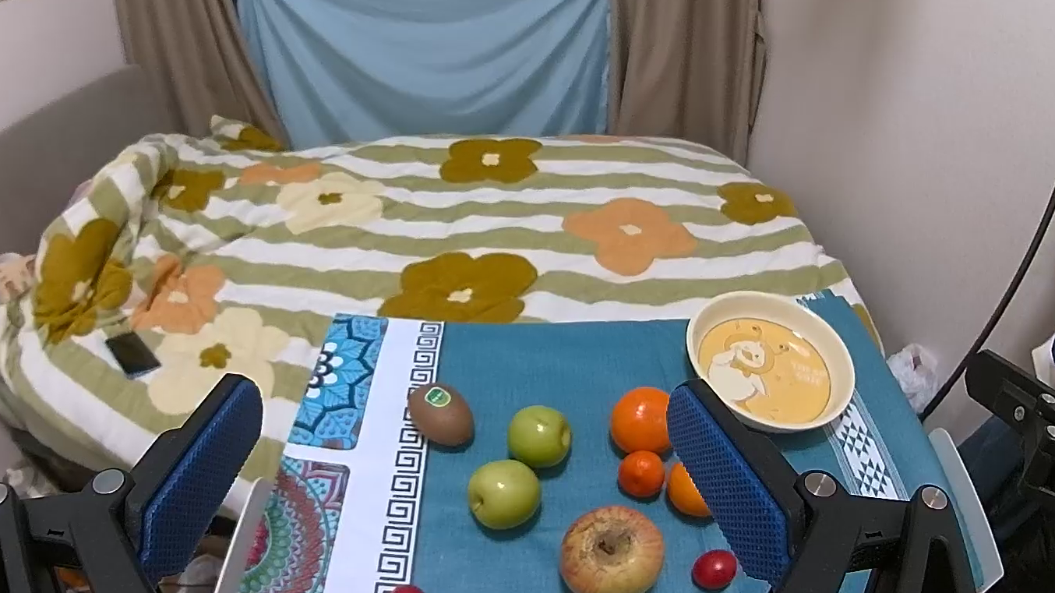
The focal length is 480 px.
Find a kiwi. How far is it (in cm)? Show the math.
Position in the image: (441, 414)
Edges: (414, 426), (468, 405)
Apparent size = √((468 − 414)² + (426 − 405)²) = 58 px
Real size ≈ 5.0 cm
Depth = focal length × real size / apparent size = 480 × 5.0 / 58 = 41.4 cm
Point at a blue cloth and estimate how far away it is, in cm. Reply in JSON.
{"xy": [363, 51], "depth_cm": 156.4}
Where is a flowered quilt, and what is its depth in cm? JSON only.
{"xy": [225, 248], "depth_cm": 101.9}
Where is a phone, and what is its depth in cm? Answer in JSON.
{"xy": [129, 351], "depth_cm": 72.7}
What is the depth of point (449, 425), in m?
0.381
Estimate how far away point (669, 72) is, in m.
1.421
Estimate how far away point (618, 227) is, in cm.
101.9
